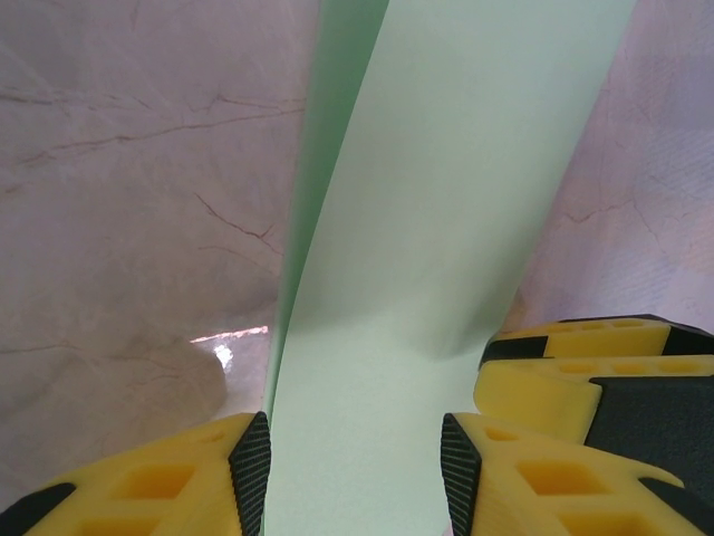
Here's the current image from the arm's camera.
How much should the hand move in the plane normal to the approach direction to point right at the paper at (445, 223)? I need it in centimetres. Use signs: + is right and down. [2.6, -2.9]
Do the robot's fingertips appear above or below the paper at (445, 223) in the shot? below
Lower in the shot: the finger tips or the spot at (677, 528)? the spot at (677, 528)
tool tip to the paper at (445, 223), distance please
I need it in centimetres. 6.3
